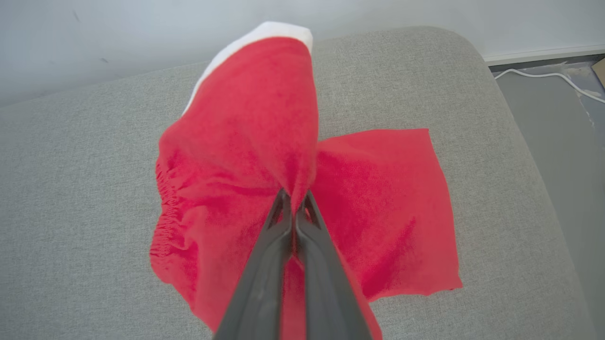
The distance between the camera and the point at (x=433, y=38) comes out to 0.307 m.
The distance from the point at (x=471, y=245) to the point at (x=474, y=261) is 0.014 m.
A straight line from the point at (x=334, y=192) to the point at (x=539, y=139) would be 0.643 m long.
The real-world distance between the point at (x=61, y=306) and the point at (x=433, y=38) is approximately 0.513 m.
Judging by eye, the point at (x=474, y=261) is 0.207 m from the camera.
Of the point at (x=539, y=139) and the point at (x=471, y=245), the one with the larger depth is the point at (x=539, y=139).
